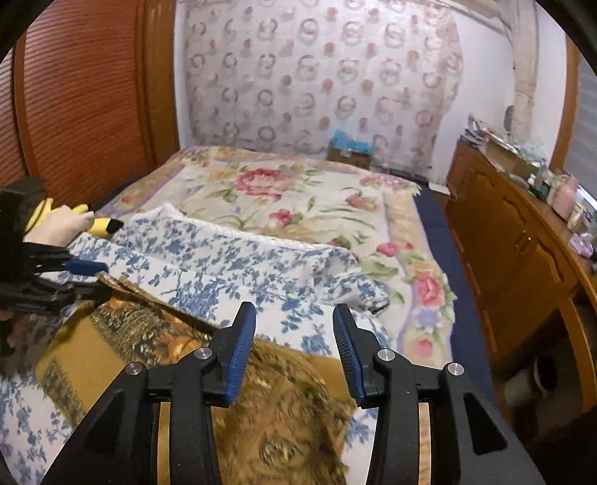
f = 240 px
| distance from camera to point (x=137, y=255) (centimetres) | 28.7 |
| closer to viewer point (x=91, y=178) vs point (x=415, y=70) | point (x=91, y=178) |
| depth separation point (x=305, y=161) to point (x=262, y=142) (centimetres) | 62.6 |
| point (x=314, y=239) camera range (centimetres) | 75.7 |
| distance from camera to point (x=262, y=203) (centimetres) | 91.0 |
| distance between point (x=262, y=203) and point (x=262, y=142) (centimetres) | 120.5 |
